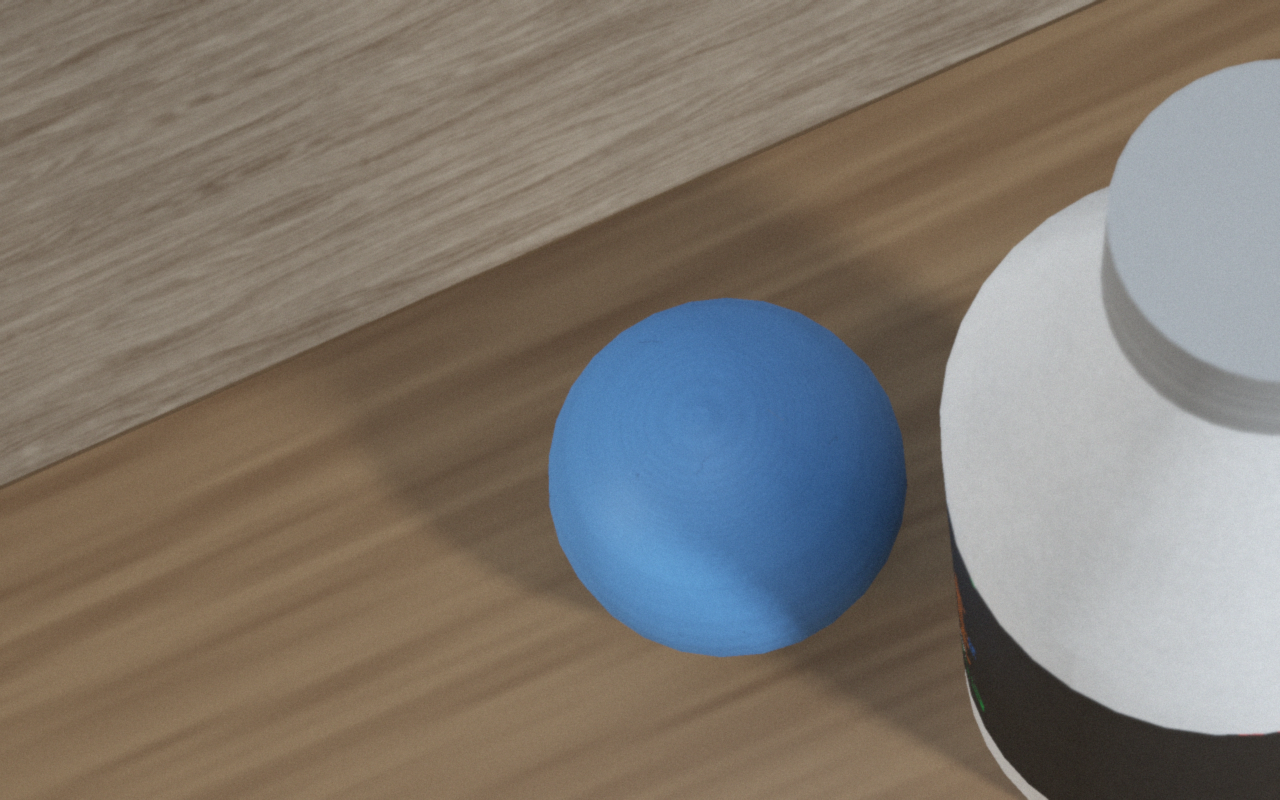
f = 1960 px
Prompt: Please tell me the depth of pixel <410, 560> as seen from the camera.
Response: approx. 13.6 in

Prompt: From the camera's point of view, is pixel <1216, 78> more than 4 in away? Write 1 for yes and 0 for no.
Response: 1

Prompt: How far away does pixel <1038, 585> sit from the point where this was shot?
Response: approx. 8.0 in

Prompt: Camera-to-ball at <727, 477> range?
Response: approx. 11.1 in

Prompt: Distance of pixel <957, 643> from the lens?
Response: approx. 12.7 in

